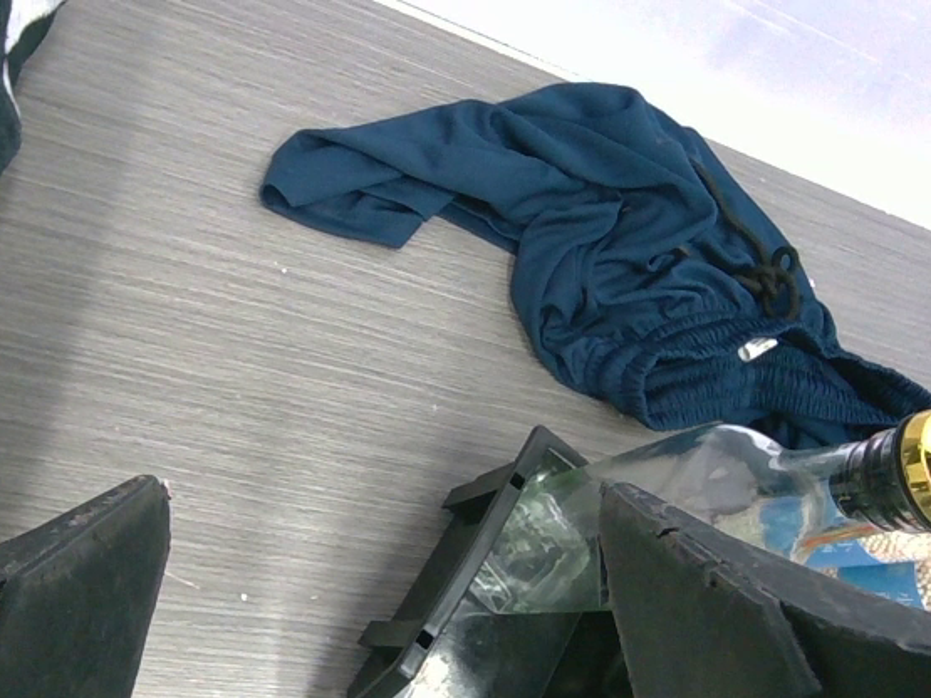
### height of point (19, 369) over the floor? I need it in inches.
0.0

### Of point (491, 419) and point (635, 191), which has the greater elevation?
point (635, 191)

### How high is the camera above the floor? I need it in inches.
15.2

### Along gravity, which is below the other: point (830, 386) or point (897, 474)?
point (830, 386)

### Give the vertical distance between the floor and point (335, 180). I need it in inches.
0.7

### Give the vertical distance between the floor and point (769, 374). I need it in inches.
1.5

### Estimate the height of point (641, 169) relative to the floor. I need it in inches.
2.5

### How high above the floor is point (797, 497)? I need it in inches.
8.7

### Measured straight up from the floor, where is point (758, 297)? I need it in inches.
1.2

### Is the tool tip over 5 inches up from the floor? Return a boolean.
True.

